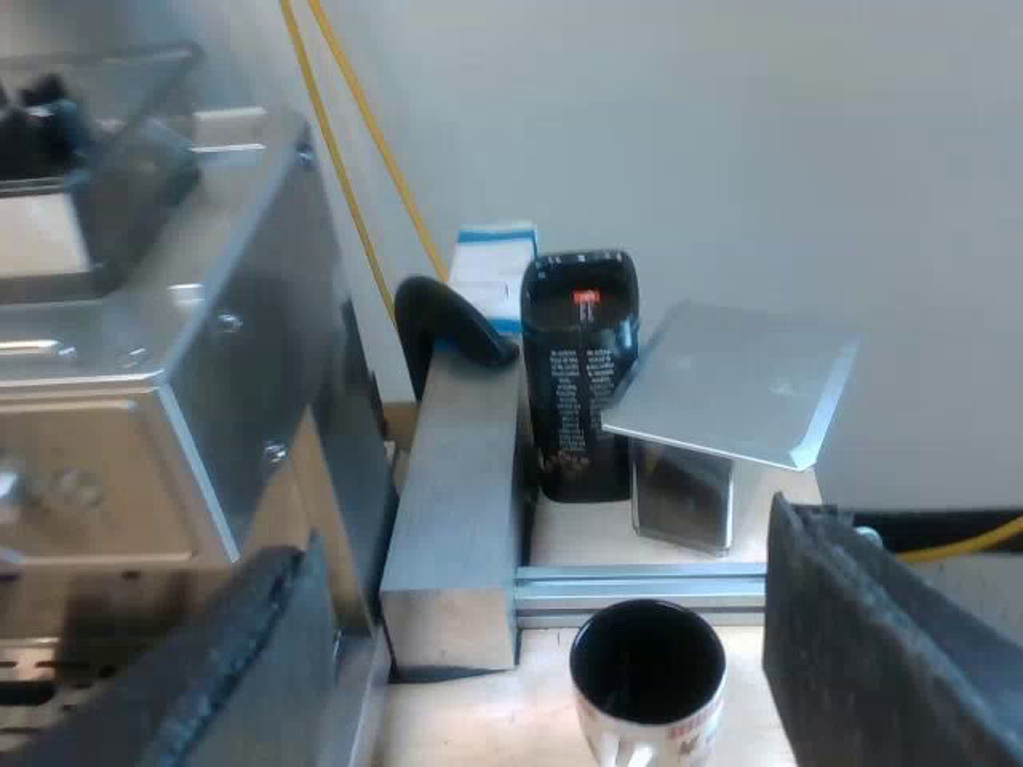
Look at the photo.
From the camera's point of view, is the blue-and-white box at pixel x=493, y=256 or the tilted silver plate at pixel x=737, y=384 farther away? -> The blue-and-white box.
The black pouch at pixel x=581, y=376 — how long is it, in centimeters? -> Around 19.0 centimeters.
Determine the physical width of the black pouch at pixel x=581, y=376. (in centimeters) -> Around 7.3 centimeters.
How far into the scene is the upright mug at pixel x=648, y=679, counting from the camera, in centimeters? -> Around 56.7 centimeters.
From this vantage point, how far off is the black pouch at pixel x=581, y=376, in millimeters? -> Around 679 millimeters.
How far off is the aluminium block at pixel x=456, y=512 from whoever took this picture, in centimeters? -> Around 64.5 centimeters.
